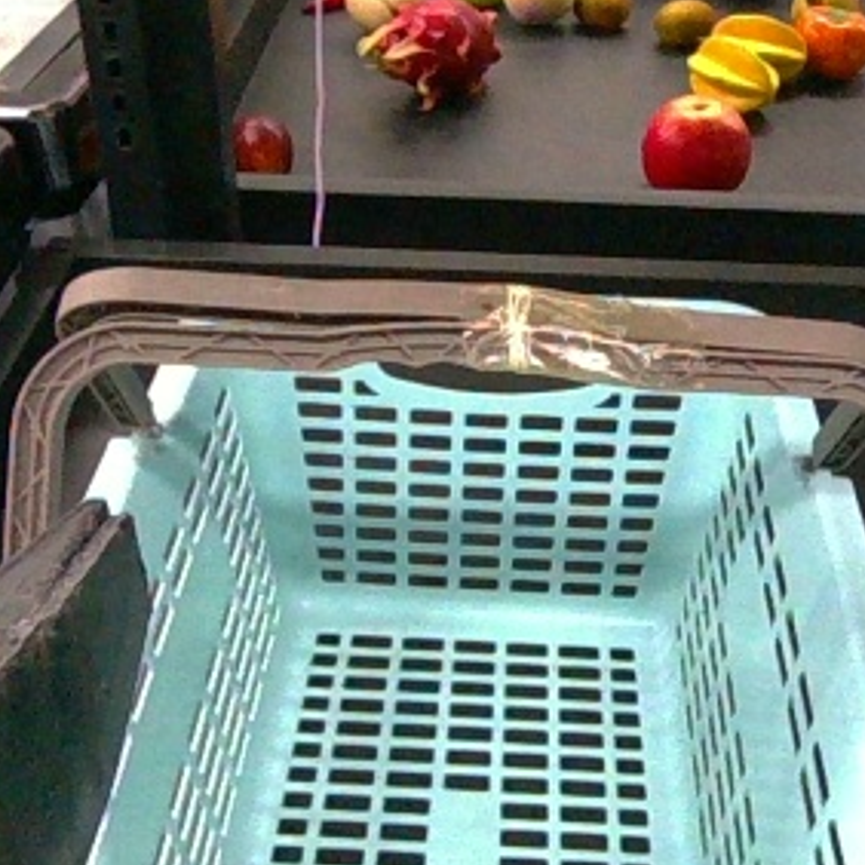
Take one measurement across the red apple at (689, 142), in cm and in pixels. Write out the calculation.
True size ≈ 9.5 cm
Endpoints: (642, 142), (749, 142)
Size in pixels = 749 − 642 = 107 px
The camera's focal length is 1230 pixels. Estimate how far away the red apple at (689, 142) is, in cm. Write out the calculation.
Depth = focal length × true size / size in pixels = 1230 × 9.5 / 107 = 109.2 cm
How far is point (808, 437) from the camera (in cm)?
51.9
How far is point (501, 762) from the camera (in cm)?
59.6
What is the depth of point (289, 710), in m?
0.616
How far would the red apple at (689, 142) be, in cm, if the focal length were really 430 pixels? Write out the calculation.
Depth = focal length × true size / size in pixels = 430 × 9.5 / 107 = 38.2 cm
